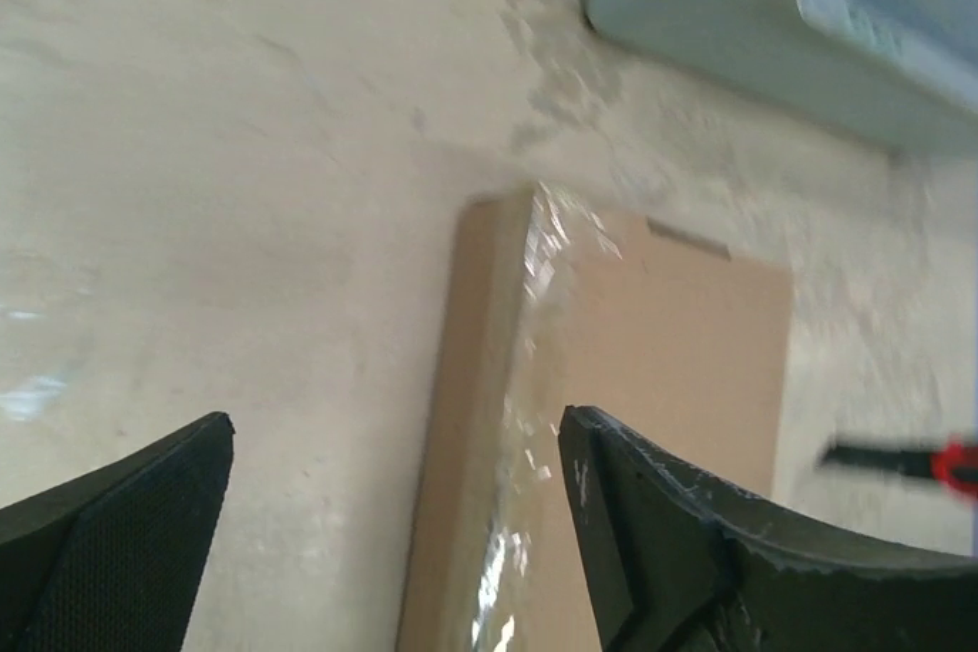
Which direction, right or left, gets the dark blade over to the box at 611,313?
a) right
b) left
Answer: b
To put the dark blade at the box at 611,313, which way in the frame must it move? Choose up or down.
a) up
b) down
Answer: a
